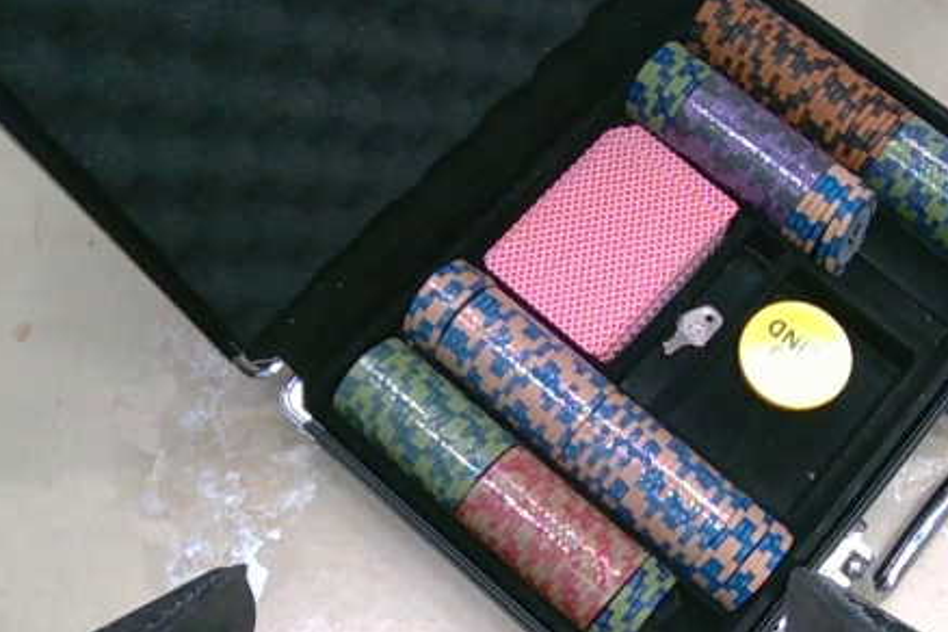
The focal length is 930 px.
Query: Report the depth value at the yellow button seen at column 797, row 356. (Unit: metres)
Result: About 0.407 metres.
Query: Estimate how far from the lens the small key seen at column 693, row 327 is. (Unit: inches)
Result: About 16.3 inches.
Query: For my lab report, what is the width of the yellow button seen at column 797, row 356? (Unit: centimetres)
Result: About 5.0 centimetres.
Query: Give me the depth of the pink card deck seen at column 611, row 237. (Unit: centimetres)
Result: About 40.3 centimetres.
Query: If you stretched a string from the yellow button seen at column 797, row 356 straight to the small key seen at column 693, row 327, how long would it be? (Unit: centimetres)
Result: About 4.7 centimetres.
